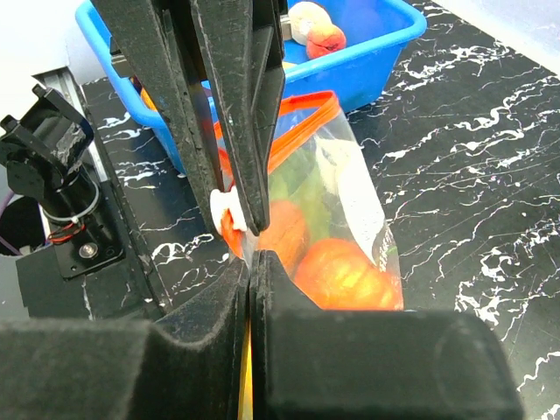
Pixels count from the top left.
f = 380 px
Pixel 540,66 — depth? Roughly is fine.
64 centimetres

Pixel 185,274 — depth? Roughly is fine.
41 centimetres

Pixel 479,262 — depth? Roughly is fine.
42 centimetres

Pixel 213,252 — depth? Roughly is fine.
42 centimetres

